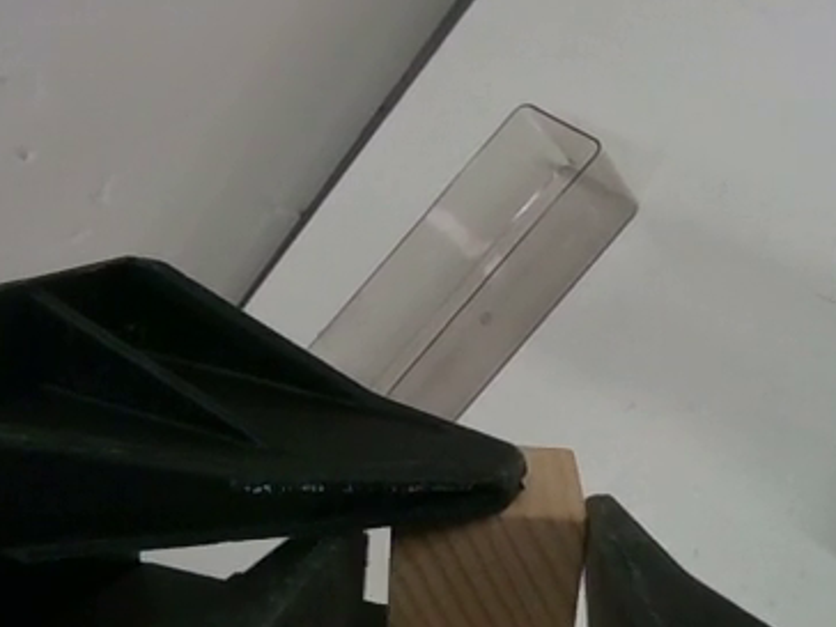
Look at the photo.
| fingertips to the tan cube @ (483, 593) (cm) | 1.4 |
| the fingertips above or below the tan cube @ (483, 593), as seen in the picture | above |
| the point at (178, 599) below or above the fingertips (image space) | below |
